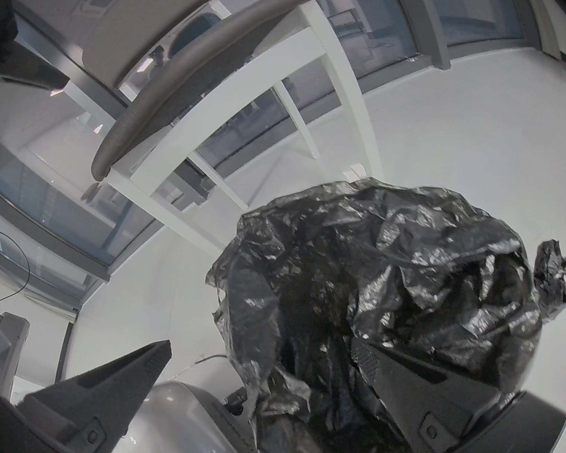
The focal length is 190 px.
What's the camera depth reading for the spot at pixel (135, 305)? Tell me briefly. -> Estimated at 807 millimeters.
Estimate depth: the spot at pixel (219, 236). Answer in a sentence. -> Its depth is about 730 millimeters.
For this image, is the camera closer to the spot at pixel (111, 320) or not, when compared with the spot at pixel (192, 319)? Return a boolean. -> false
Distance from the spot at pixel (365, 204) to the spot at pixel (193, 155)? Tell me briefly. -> Around 568 millimeters, point to point.
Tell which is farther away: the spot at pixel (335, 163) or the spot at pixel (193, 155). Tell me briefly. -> The spot at pixel (335, 163).
